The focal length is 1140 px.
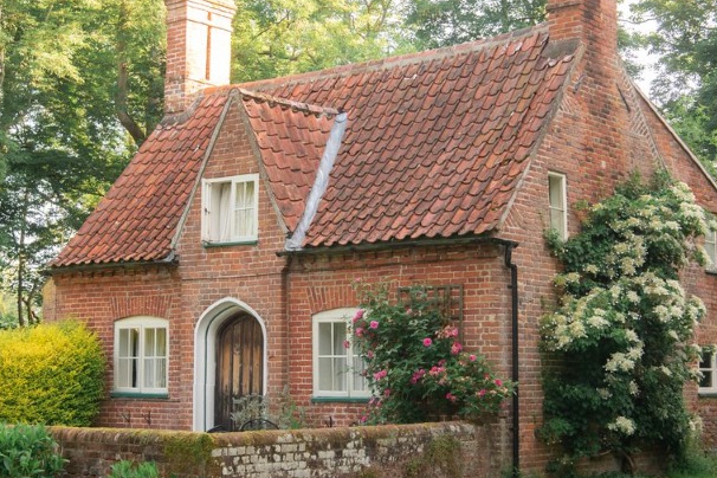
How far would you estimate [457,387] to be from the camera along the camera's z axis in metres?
15.4

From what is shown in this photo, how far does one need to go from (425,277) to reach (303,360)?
2.66 metres

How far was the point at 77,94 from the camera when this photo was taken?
119ft

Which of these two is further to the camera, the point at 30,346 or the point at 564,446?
the point at 30,346

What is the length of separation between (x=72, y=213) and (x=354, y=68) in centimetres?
1879

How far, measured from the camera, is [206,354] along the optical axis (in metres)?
19.7

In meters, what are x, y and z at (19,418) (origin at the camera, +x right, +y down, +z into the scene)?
(-5.75, 3.04, 19.40)

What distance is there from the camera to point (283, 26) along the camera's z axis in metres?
36.5

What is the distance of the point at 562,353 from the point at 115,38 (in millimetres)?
22266

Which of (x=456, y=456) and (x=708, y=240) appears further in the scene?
(x=708, y=240)

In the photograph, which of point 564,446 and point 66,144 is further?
point 66,144

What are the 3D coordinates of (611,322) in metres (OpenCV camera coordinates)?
(3.62, 1.19, 16.39)

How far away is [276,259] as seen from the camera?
1844cm

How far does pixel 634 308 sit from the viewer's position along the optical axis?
56.2 ft

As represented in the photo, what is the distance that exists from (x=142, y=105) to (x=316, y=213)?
19.6 meters

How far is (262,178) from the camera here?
18671 millimetres

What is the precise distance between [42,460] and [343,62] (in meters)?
24.1

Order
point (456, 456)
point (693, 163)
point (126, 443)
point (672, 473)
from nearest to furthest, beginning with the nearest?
point (126, 443)
point (456, 456)
point (672, 473)
point (693, 163)

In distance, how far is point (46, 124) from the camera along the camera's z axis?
36595 millimetres

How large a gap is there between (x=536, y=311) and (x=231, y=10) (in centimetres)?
1158

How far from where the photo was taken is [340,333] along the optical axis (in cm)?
1794

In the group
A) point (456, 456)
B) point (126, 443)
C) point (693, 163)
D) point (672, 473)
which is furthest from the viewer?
point (693, 163)

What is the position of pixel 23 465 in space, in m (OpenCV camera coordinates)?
(-3.61, 2.44, 12.31)
